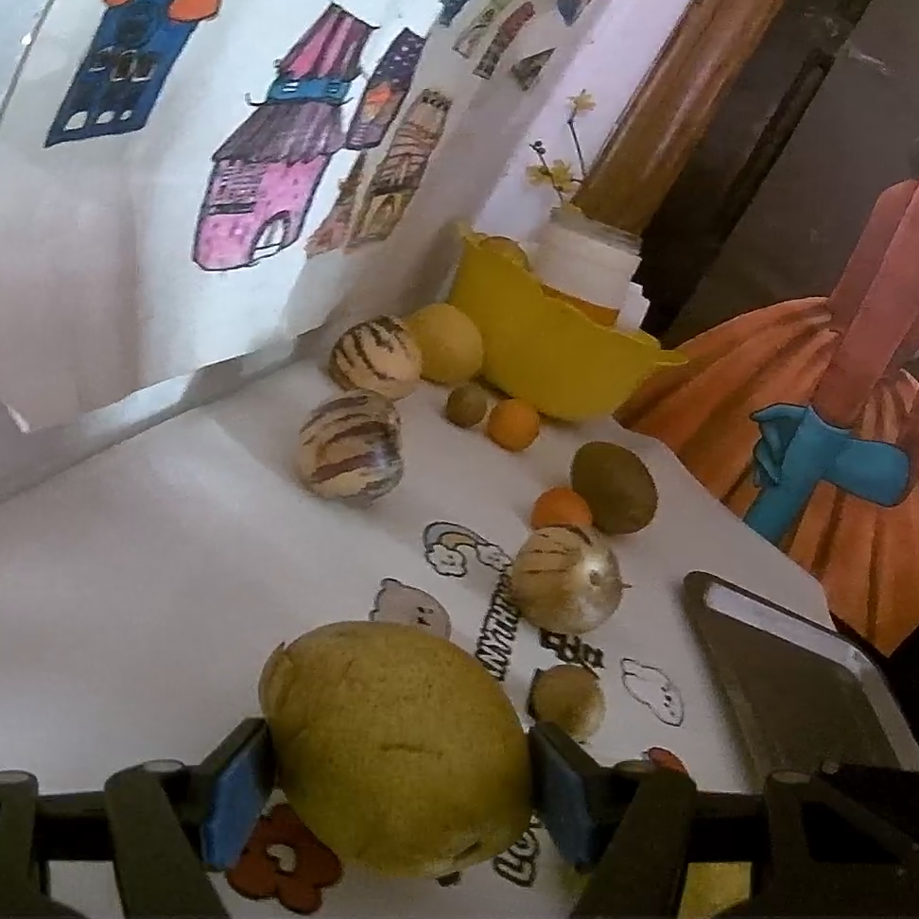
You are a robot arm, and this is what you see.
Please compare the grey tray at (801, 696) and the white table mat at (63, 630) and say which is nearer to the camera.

The closer one is the white table mat.

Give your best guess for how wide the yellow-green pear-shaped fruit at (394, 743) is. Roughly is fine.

About 50 millimeters across.

